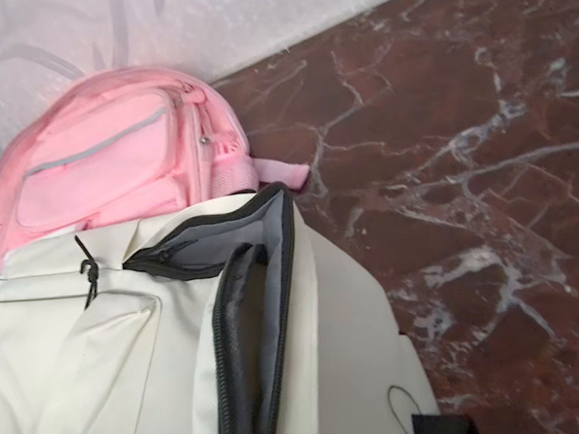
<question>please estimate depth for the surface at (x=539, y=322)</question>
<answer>around 0.34 m</answer>
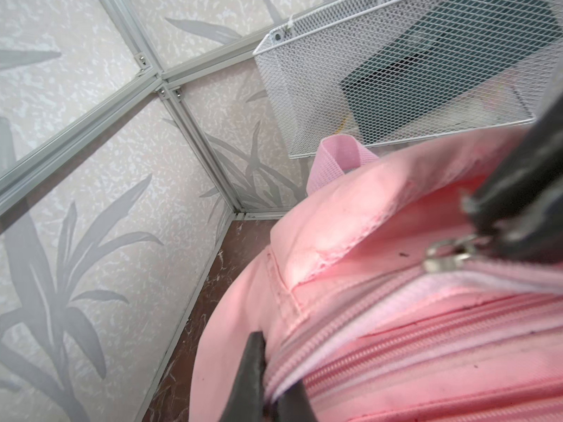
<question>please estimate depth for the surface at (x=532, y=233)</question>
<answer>around 0.05 m</answer>
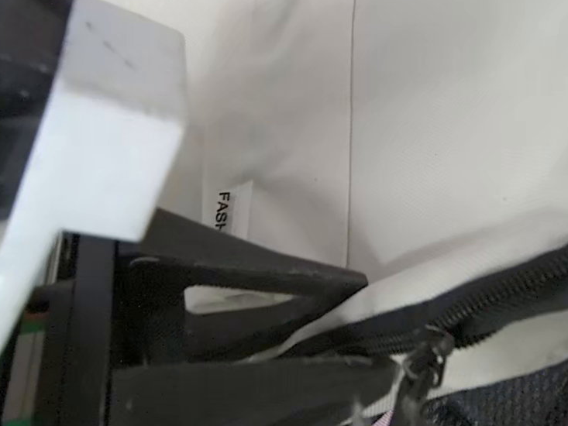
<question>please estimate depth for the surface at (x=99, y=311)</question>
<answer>around 0.14 m</answer>
